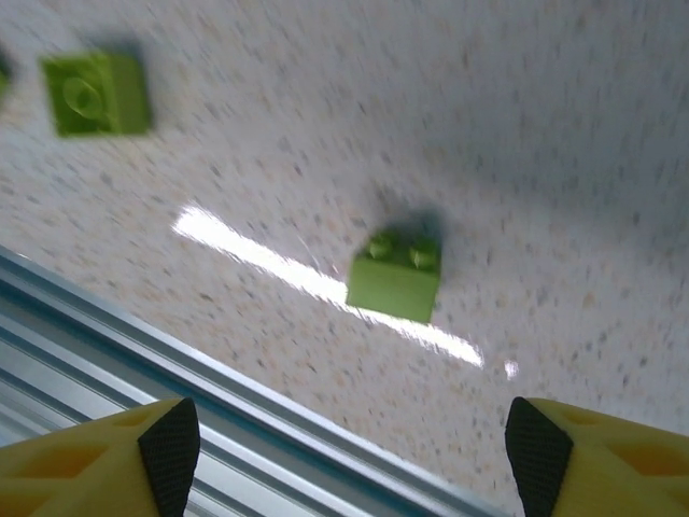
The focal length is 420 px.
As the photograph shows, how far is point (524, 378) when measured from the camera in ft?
0.585

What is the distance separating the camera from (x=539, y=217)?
15.9 cm

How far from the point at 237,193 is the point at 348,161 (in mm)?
52

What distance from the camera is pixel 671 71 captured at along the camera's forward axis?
0.450 feet

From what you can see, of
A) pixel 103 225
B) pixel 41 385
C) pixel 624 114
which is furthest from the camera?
pixel 41 385

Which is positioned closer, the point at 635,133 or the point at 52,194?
the point at 635,133

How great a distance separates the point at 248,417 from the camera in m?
0.229

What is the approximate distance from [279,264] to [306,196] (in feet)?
0.111

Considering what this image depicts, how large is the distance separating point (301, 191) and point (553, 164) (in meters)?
0.098

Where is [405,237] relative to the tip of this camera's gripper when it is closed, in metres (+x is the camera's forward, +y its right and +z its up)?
(0.081, 0.023, 0.045)

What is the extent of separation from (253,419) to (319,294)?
8.9 cm

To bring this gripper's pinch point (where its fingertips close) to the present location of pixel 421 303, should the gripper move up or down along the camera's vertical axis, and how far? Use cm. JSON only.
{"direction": "up", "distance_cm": 2.1}

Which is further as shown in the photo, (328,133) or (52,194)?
(52,194)

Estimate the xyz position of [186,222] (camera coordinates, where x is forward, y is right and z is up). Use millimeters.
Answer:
(196, -74, 19)

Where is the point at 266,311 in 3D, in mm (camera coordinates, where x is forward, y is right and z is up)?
(199, -38, -23)

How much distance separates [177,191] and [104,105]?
0.144 feet

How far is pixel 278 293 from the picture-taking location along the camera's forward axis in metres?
0.195

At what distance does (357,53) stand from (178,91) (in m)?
0.079

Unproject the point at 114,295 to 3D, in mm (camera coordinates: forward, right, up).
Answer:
(218, -120, -17)

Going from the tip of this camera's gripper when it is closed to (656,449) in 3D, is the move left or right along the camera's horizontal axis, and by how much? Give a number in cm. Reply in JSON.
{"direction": "right", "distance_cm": 4.9}

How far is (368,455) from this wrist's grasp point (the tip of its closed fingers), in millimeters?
134

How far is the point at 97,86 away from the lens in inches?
6.54

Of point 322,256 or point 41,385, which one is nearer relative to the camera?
point 322,256

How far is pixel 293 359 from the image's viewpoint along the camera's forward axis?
20.3cm

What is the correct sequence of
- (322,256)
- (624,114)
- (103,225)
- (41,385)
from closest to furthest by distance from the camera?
1. (624,114)
2. (322,256)
3. (103,225)
4. (41,385)

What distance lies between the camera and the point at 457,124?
0.515 ft

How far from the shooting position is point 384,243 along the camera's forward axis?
0.151 m
